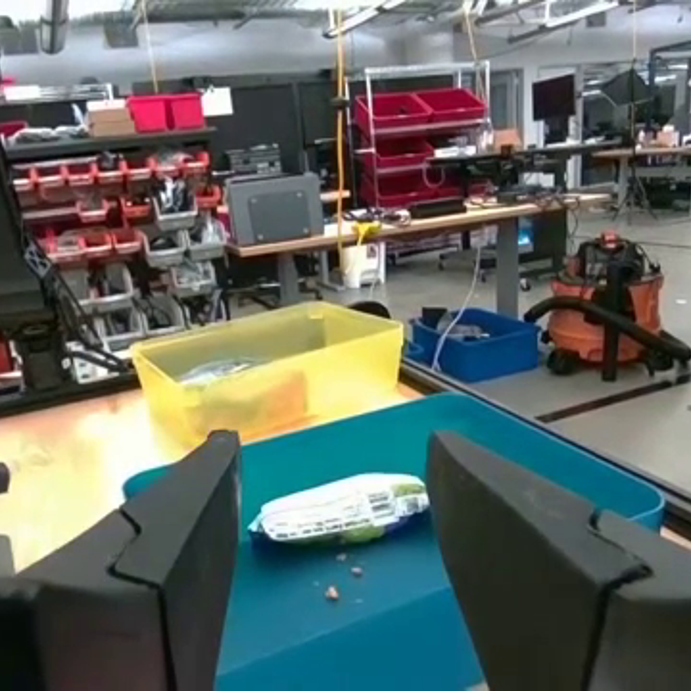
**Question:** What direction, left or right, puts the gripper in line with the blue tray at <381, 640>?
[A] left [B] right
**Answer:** [B]

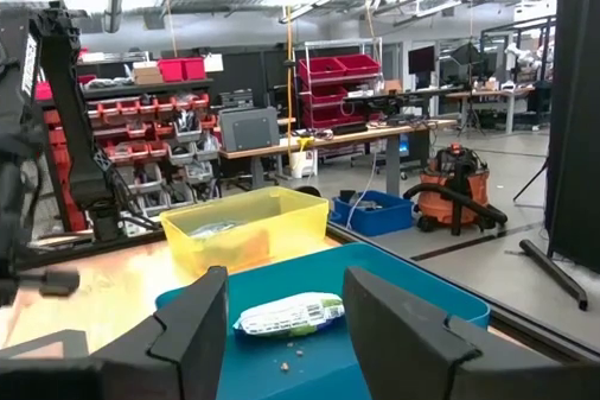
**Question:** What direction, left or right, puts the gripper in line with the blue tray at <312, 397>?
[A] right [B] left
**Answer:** [A]

